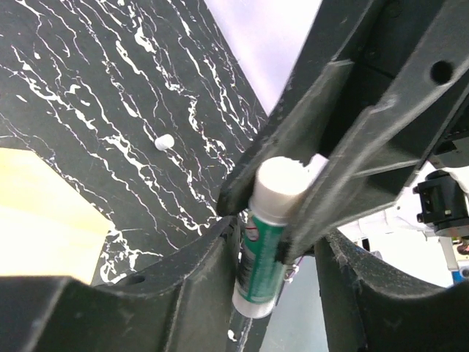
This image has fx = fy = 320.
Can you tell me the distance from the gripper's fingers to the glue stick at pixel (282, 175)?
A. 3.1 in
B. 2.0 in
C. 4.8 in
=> B
